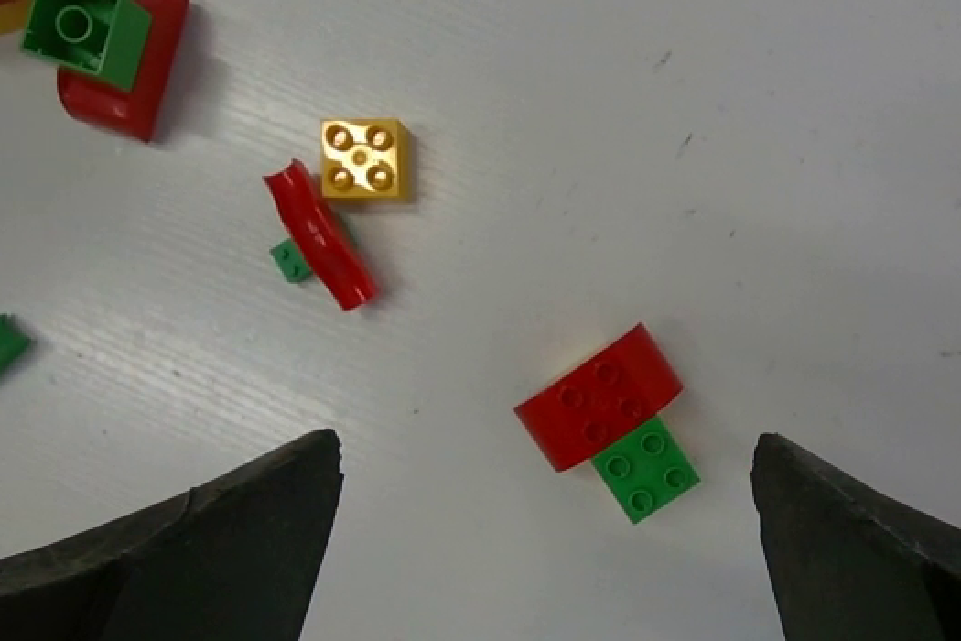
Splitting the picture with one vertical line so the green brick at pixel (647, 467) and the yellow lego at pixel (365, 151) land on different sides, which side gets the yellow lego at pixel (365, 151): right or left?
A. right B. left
B
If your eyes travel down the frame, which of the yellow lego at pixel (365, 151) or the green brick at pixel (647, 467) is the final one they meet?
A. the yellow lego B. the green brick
B
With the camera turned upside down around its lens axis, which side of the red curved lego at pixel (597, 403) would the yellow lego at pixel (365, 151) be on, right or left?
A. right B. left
A
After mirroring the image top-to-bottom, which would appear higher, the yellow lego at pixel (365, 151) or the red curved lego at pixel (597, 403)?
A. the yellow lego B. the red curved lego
B
